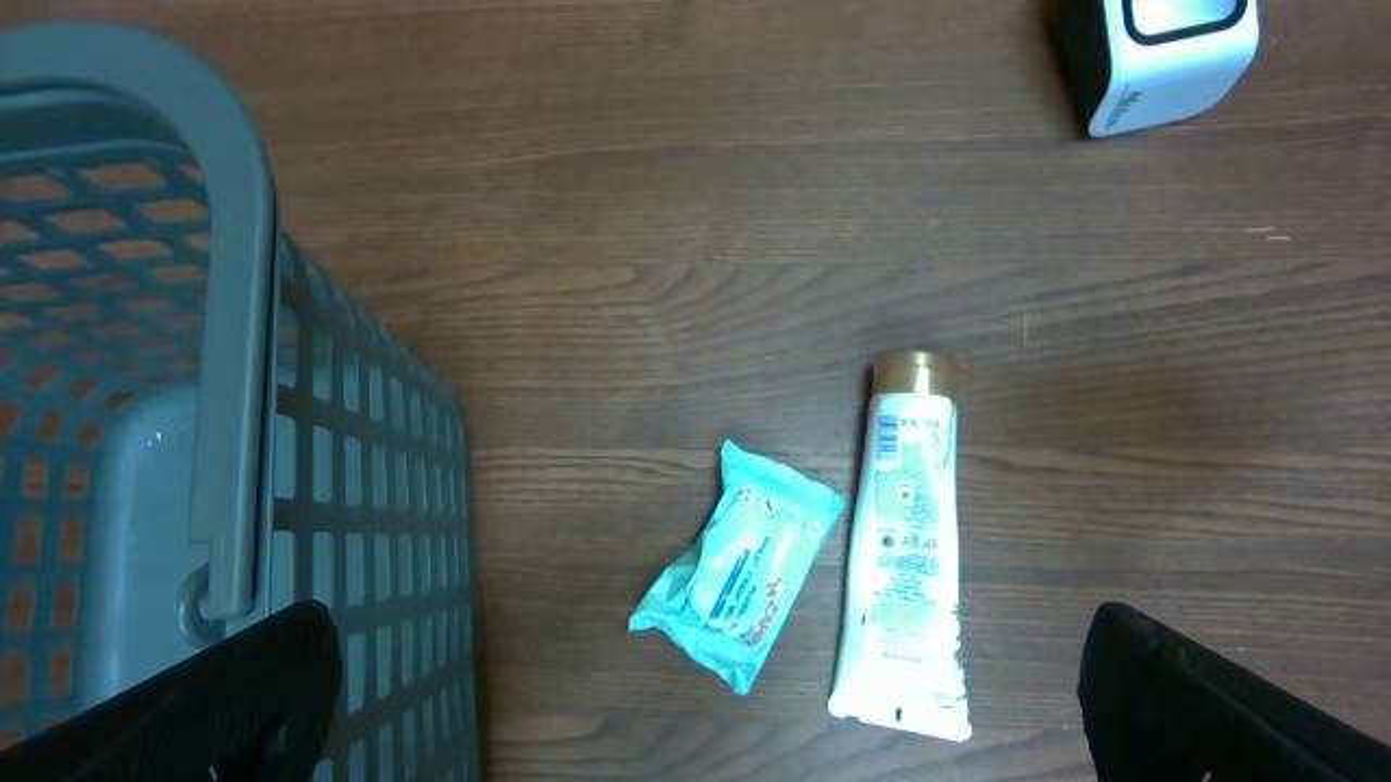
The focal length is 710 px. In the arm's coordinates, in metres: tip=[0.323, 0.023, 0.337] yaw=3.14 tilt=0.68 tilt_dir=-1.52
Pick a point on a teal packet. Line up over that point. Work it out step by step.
Teal packet: at (718, 600)
Going straight down, the gripper lands at: (720, 576)
Gap right in the picture ≈ -0.001 m
Gap up in the picture ≈ -0.013 m
Picture right, in the arm's axes = (cos(yaw), sin(yaw)) = (cos(3.14), sin(3.14)) = (-1.000, 0.002)
Picture up, in the arm's axes = (-sin(yaw), cos(yaw)) = (-0.002, -1.000)
Move = gap right · picture right + gap up · picture up = -0.001 · (-1.000, 0.002) + (-0.013) · (-0.002, -1.000) = (0.001, 0.013) m
Goal = tip + move = (0.323, 0.023) + (0.001, 0.013) = (0.324, 0.036) m
Distance to move = √(0.001² + 0.013²) = 0.013 m
Already lined up (within 0.02 m)? 0.013 < 0.02, so yes
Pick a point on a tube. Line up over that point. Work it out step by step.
Tube: at (900, 676)
Going straight down, the gripper lands at: (720, 576)
Gap right in the picture ≈ 0.098 m
Gap up in the picture ≈ -0.053 m
Picture right, in the arm's axes = (cos(yaw), sin(yaw)) = (cos(3.14), sin(3.14)) = (-1.000, 0.002)
Picture up, in the arm's axes = (-sin(yaw), cos(yaw)) = (-0.002, -1.000)
Move = gap right · picture right + gap up · picture up = 0.098 · (-1.000, 0.002) + (-0.053) · (-0.002, -1.000) = (-0.098, 0.053) m
Goal = tip + move = (0.323, 0.023) + (-0.098, 0.053) = (0.225, 0.076) m
Distance to move = √((-0.098)² + 0.053²) = 0.111 m
Already lined up (within 0.02 m)? 0.111 ≥ 0.02, so no
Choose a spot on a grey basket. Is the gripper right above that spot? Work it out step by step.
Grey basket: at (233, 485)
Going straight down, the gripper lands at: (720, 576)
Gap right in the picture ≈ -0.114 m
Gap up in the picture ≈ 0.027 m
Picture right, in the arm's axes = (cos(yaw), sin(yaw)) = (cos(3.14), sin(3.14)) = (-1.000, 0.002)
Picture up, in the arm's axes = (-sin(yaw), cos(yaw)) = (-0.002, -1.000)
Move = gap right · picture right + gap up · picture up = -0.114 · (-1.000, 0.002) + 0.027 · (-0.002, -1.000) = (0.114, -0.027) m
Goal = tip + move = (0.323, 0.023) + (0.114, -0.027) = (0.437, -0.004) m
Distance to move = √(0.114² + (-0.027)²) = 0.117 m
Lined up (within 0.02 m)? 0.117 ≥ 0.02, so no
